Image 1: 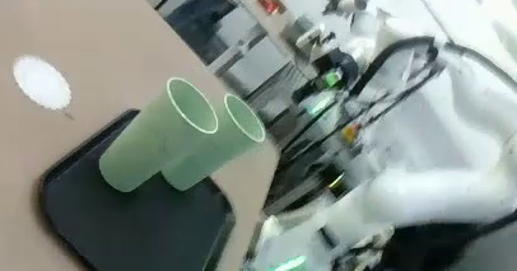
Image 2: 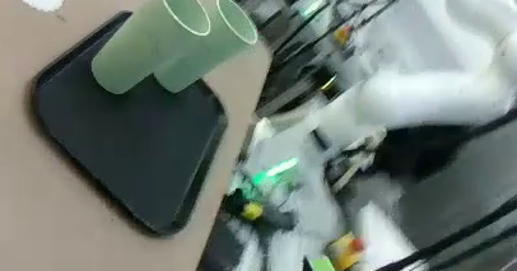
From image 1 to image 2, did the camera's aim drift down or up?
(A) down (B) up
A
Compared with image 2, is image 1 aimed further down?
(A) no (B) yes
A
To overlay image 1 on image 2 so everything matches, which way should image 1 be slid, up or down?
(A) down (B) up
B
